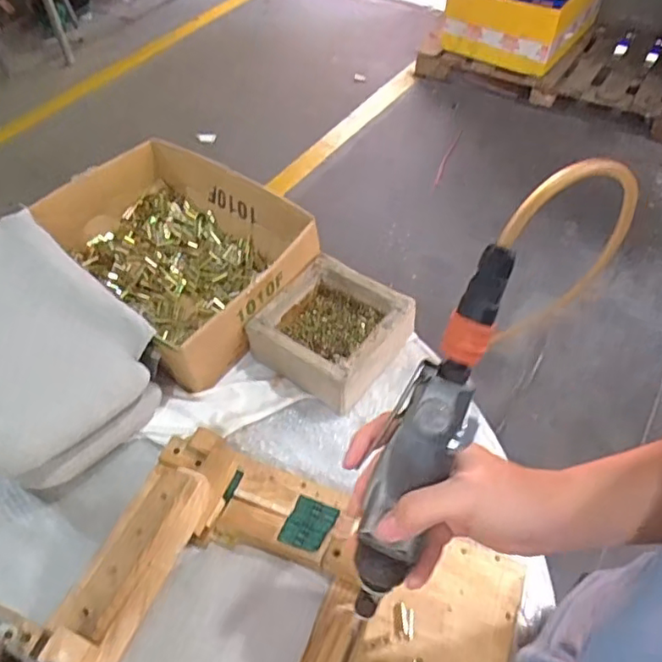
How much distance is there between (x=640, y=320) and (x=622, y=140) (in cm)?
90.1

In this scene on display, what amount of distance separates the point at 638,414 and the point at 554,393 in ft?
0.70

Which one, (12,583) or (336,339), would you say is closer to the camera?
(12,583)

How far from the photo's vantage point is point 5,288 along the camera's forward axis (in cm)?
79.2

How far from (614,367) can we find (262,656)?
4.634ft

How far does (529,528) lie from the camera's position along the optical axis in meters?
0.38

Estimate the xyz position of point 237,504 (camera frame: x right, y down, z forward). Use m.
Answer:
(-0.103, 0.191, 0.645)

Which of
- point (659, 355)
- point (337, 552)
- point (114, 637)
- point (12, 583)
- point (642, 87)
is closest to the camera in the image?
point (114, 637)

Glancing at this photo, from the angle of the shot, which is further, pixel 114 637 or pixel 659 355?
pixel 659 355

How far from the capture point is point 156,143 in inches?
41.06

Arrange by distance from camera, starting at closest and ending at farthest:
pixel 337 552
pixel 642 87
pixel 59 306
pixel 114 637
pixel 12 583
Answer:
pixel 114 637, pixel 337 552, pixel 12 583, pixel 59 306, pixel 642 87

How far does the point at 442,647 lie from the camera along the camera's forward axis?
1.917ft

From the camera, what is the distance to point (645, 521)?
0.38 m

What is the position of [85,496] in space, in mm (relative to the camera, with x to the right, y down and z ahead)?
(-303, 205, 728)

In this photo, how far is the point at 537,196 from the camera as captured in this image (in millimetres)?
344

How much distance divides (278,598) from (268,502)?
102 mm

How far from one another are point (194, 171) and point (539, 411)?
3.519 ft

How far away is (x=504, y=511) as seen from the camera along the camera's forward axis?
14.71 inches

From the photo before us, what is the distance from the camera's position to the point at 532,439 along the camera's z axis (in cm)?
149.7

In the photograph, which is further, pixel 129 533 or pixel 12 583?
pixel 12 583

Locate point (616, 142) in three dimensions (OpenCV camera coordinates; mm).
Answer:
(1115, -735, 2295)

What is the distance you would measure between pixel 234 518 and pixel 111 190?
67.0 centimetres

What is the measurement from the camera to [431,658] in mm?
577
